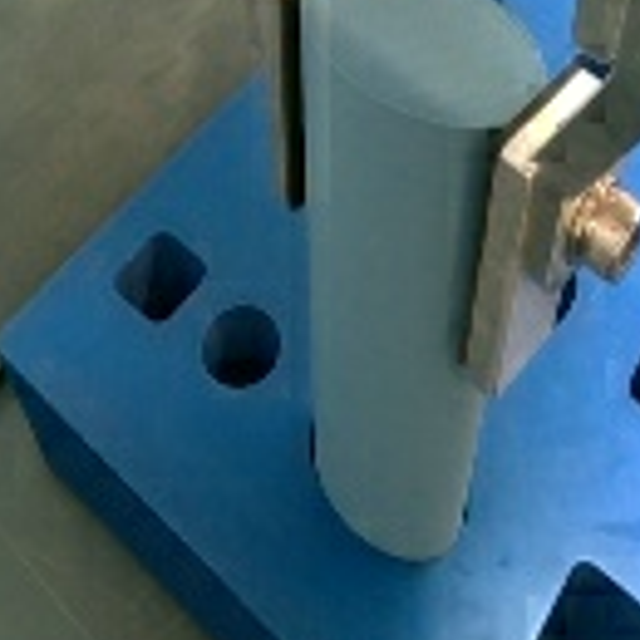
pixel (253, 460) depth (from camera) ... 21cm
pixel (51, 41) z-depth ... 29cm
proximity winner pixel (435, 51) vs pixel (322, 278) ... pixel (435, 51)
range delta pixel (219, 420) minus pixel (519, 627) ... 3cm
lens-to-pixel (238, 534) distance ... 20cm
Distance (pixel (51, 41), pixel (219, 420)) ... 14cm
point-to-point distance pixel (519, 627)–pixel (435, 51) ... 11cm
